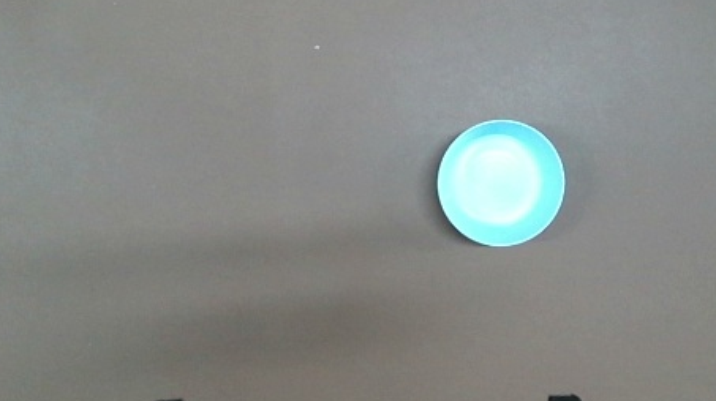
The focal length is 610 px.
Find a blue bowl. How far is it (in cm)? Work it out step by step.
Location: (501, 182)
Edges: (438, 183), (563, 183)
Apparent size = 563 - 438 = 125 px
Actual size ≈ 12.3 cm
Depth = focal length * actual size / apparent size = 610 * 12.3 / 125 = 60.0 cm
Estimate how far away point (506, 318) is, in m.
0.633
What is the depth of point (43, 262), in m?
0.642
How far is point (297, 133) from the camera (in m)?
0.625
